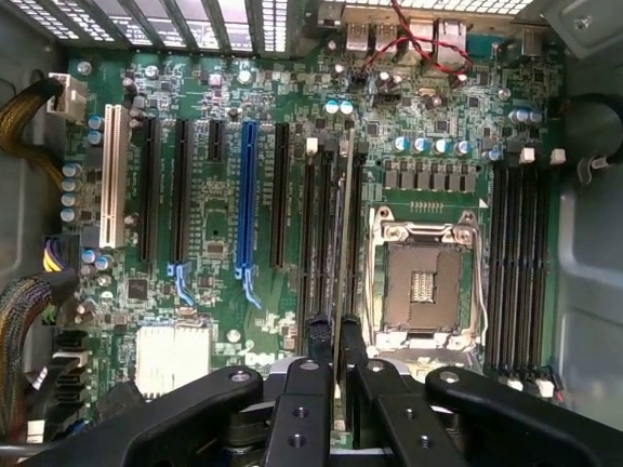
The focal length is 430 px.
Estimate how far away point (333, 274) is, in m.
0.278
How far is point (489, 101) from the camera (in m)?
0.282
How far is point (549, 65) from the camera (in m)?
0.285
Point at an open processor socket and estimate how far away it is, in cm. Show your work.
Pixel: (421, 284)
Edge pixels: (425, 223), (425, 348)
Size in pixels = 348 - 223 = 125 px
Real size: about 8.2 cm
Depth = focal length * real size / size in pixels = 430 * 8.2 / 125 = 28.2 cm
